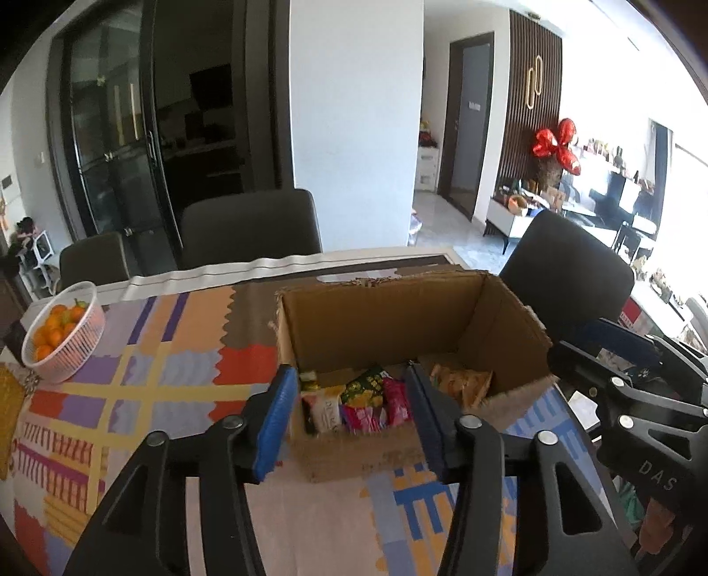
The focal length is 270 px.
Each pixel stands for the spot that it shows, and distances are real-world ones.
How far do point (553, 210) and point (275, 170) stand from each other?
236.8 centimetres

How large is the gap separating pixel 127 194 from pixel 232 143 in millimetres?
1803

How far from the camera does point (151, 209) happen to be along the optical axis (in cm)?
121.5

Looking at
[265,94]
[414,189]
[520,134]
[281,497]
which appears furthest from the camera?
[414,189]

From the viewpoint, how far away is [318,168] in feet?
3.804

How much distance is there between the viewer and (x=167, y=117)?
2.246 meters

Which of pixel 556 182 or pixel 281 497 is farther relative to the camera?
pixel 556 182

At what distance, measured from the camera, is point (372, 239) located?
1461mm

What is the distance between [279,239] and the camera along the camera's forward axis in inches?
26.22

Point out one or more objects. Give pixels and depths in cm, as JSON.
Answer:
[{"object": "tablecloth", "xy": [168, 368], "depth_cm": 34.7}, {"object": "open cardboard box", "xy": [390, 319], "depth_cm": 29.7}, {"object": "table", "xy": [254, 299], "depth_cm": 47.7}]

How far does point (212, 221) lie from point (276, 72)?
785 millimetres

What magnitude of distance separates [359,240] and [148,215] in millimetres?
1282

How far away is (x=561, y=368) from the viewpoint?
0.103 meters

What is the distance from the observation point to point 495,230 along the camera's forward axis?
2.268 metres

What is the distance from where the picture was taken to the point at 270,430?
0.260 feet

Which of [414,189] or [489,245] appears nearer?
[489,245]

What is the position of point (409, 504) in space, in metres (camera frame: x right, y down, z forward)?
(0.062, 0.214, 0.224)

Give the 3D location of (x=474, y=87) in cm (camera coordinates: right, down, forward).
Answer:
(146.0, -252.5, 222.3)
